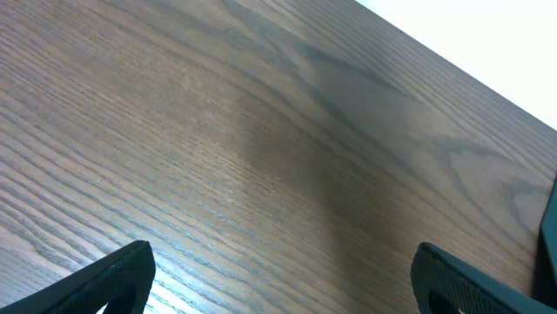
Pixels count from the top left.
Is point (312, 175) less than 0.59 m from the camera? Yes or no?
Yes

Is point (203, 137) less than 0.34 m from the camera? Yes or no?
Yes

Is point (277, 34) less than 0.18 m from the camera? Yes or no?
No

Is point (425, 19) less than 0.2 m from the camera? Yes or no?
No

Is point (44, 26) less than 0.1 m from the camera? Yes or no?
No

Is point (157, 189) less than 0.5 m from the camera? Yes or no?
Yes

